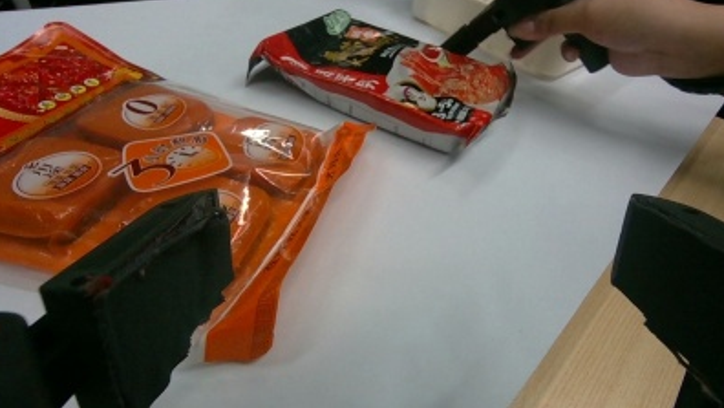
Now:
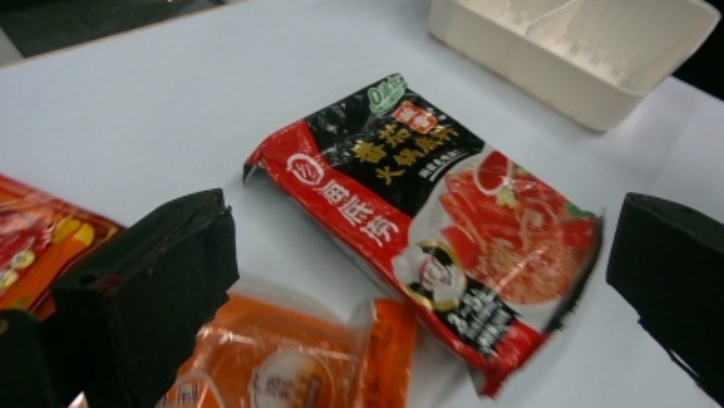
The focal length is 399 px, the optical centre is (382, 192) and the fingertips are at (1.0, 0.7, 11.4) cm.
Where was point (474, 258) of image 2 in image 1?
[436, 88]
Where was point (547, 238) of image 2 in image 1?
[480, 72]
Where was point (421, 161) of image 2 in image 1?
[378, 51]
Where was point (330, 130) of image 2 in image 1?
[304, 43]
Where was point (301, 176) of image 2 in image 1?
[295, 66]
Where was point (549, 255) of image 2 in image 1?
[484, 81]
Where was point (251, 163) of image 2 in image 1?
[256, 55]
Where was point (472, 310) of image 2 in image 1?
[445, 108]
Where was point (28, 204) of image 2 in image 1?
[101, 56]
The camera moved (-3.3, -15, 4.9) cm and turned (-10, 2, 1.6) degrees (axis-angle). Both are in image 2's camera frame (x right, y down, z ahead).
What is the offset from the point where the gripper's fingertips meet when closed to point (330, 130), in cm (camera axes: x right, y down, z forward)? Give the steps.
Match in image 1: (304, 43)
Lens distortion: small
Without the rotation = (304, 43) rotated by (10, -2, -1.6) degrees = (276, -42)
Disparity in y = -42 − 130 = -172 px
Pixels from centre = -42 − 192 = -234 px
Depth = (focal length × move down − pixels from centre × move ahead) ÷ disparity = (399 × (-15) − (-234) × 4.9) ÷ (-172) = (-5985 − (-1146.6)) ÷ (-172) = -4838.4 ÷ (-172) = 28.1 cm
Right of the camera = (x − centre x) × depth ÷ focal length = (330 − 382) × 28.1 ÷ 399 = -3.7 cm
Down from the camera = (y − centre y) × depth ÷ focal length = (130 − 192) × 28.1 ÷ 399 = -4.4 cm
From the fingertips = (right, down, depth) − fingertips = (-3.7, -4.4, 28.1) − (1.0, 0.7, 11.4) = (-4.7, -5.1, 16.7) cm
Between the fingers? no
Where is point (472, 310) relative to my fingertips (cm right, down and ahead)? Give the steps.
Match in image 1: (445, 108)
Lens distortion: small
Without the rotation = (445, 108) rotated by (10, -2, -1.6) degrees = (430, 31)
Disparity in y = 31 − 310 = -279 px
Pixels from centre = 31 − 192 = -161 px
Depth = (focal length × move down − pixels from centre × move ahead) ÷ disparity = (399 × (-15) − (-161) × 4.9) ÷ (-279) = (-5985 − (-788.9)) ÷ (-279) = -5196.1 ÷ (-279) = 18.6 cm
Right of the camera = (x − centre x) × depth ÷ focal length = (472 − 382) × 18.6 ÷ 399 = 4.2 cm
Down from the camera = (y − centre y) × depth ÷ focal length = (310 − 192) × 18.6 ÷ 399 = 5.5 cm
From the fingertips = (right, down, depth) − fingertips = (4.2, 5.5, 18.6) − (1.0, 0.7, 11.4) = (3.2, 4.8, 7.2) cm
Between the fingers? no
